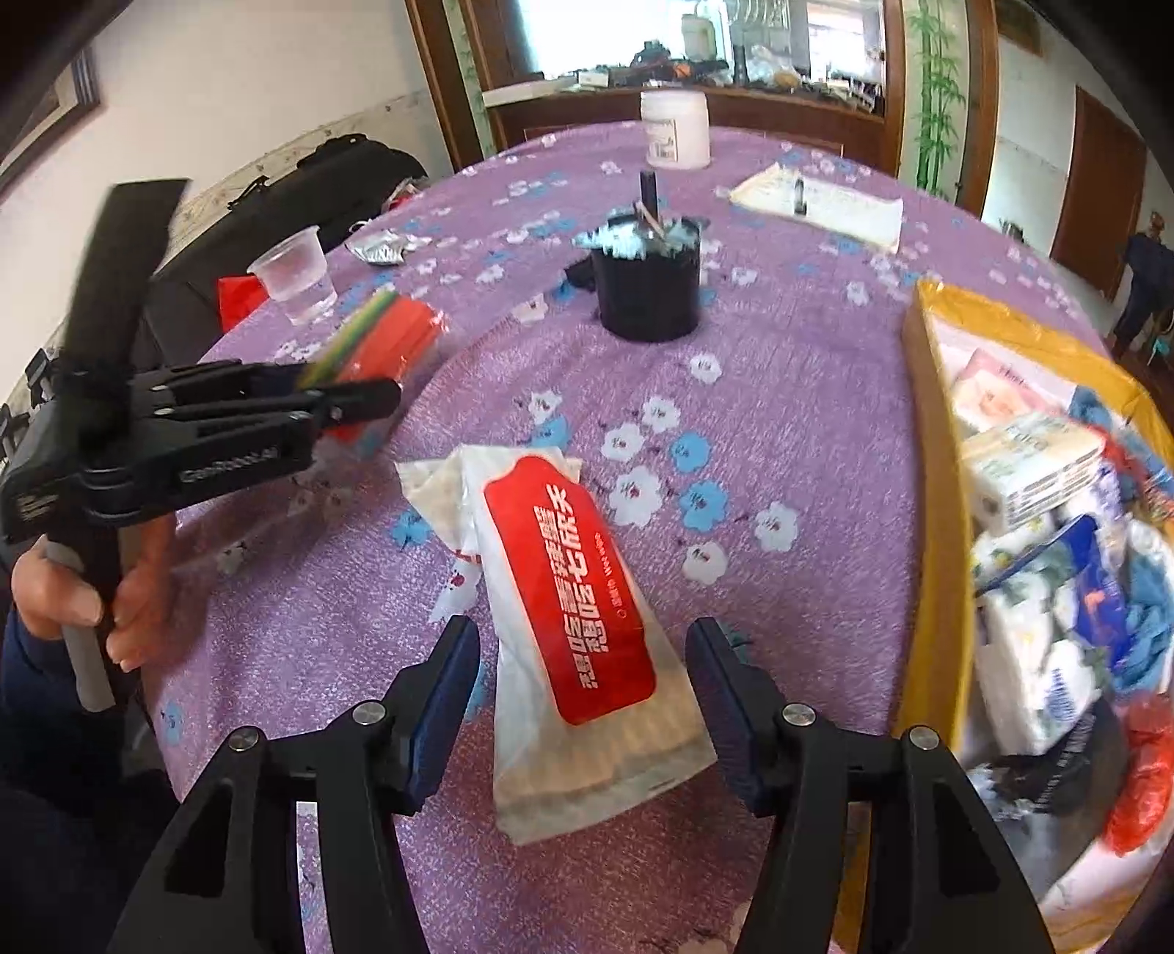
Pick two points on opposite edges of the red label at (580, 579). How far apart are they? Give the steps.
True size ≈ 3.4 cm
Endpoints: (522, 600), (621, 566)
Size in pixels = √((621 - 522)² + (600 - 566)²) = 105 px
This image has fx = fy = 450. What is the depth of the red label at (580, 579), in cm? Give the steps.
Depth = focal length × true size / size in pixels = 450 × 3.4 / 105 = 14.6 cm
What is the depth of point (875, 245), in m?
0.29
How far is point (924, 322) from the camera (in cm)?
16.0
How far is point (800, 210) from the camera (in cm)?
32.3
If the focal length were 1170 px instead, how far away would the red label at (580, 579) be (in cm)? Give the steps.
Depth = focal length × true size / size in pixels = 1170 × 3.4 / 105 = 37.9 cm
